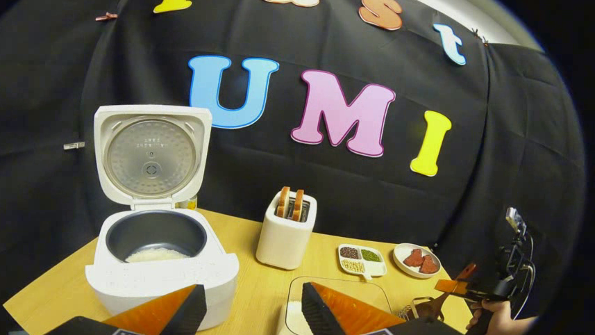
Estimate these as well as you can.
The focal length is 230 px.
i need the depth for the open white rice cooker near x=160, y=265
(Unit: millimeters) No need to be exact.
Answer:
214 millimeters
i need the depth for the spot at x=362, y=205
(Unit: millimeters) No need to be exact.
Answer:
837 millimeters
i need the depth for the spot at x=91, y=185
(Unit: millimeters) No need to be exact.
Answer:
651 millimeters
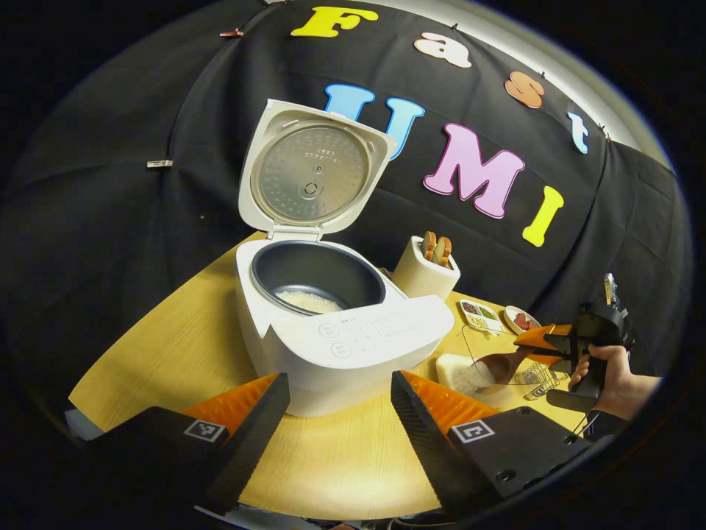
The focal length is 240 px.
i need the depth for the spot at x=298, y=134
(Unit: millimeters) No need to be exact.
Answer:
282 millimeters
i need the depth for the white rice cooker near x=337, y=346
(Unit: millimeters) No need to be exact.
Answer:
172 millimeters
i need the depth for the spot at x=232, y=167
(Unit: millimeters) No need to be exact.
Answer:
647 millimeters
